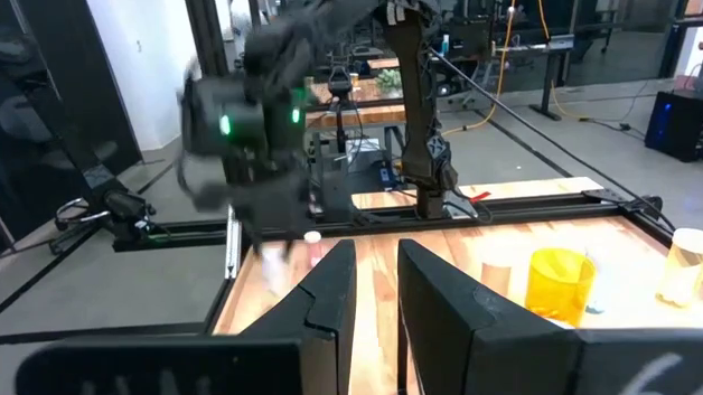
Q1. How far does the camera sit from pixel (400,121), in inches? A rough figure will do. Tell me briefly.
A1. Seen from the camera, pixel (400,121) lies at a depth of 64 in.

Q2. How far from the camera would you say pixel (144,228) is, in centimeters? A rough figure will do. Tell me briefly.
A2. In camera coordinates, pixel (144,228) has a depth of 74 cm.

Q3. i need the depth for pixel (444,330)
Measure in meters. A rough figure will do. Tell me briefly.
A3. Pixel (444,330) appears at a camera distance of 0.07 m.

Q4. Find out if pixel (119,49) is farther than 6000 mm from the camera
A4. No.

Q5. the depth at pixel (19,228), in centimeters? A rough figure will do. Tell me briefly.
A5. Seen from the camera, pixel (19,228) lies at a depth of 255 cm.

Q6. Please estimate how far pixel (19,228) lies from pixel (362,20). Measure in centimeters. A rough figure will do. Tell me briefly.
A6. Pixel (19,228) and pixel (362,20) are 320 cm apart.

